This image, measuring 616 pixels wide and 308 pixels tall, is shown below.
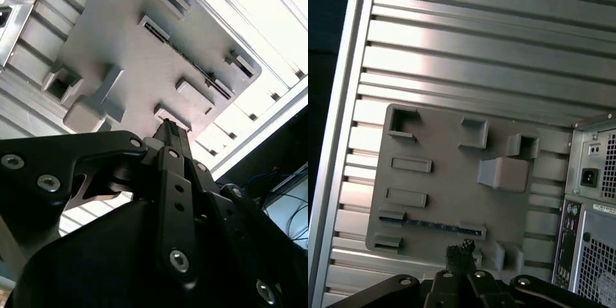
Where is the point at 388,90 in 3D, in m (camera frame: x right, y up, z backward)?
(-0.106, 0.092, -0.361)

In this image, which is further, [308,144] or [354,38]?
[308,144]

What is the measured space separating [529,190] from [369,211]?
9.01 inches

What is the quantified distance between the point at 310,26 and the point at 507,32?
1173 millimetres

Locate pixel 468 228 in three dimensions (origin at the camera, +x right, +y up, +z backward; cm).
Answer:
(0.8, -9.8, -33.2)

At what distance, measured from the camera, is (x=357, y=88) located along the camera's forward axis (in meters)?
0.358

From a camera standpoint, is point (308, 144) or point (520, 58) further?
point (308, 144)

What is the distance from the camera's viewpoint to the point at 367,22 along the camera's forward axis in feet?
1.190

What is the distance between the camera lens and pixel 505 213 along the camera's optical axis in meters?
0.362

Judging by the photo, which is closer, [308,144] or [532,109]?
[532,109]

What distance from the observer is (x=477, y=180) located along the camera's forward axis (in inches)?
14.12

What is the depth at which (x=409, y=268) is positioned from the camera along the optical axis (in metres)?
0.350

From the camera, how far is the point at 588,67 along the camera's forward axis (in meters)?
0.388

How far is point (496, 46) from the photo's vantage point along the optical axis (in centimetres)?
37.7

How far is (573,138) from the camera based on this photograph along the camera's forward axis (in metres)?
0.371

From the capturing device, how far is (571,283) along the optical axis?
312 millimetres

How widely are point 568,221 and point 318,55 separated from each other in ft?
4.132

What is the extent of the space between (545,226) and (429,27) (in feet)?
1.099

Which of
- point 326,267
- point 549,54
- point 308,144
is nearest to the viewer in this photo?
point 326,267

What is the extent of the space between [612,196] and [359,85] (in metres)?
0.353

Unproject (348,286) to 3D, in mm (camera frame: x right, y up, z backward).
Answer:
(-161, -188, -343)

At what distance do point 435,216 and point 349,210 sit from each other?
0.405 ft

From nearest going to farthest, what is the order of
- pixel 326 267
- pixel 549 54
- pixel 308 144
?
pixel 326 267 → pixel 549 54 → pixel 308 144
